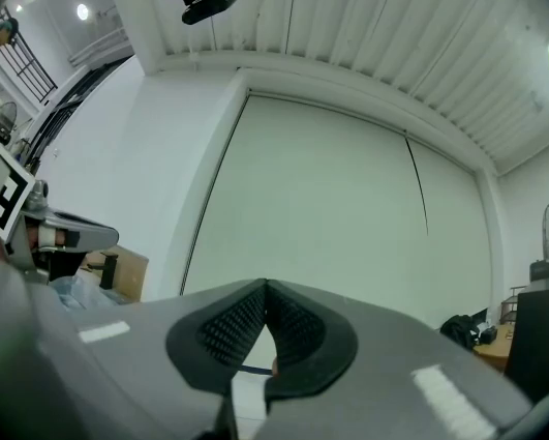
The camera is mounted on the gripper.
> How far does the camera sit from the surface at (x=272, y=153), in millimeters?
Maybe 1040 millimeters.
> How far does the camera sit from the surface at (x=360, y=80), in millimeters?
Maybe 1027 millimeters.
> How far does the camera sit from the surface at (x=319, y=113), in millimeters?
Maybe 1195 millimeters.
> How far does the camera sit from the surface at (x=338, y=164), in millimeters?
Maybe 1068 millimeters.
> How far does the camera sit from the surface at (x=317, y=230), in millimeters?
Maybe 935 millimeters.
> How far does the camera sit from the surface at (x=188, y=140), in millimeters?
Maybe 811 millimeters.
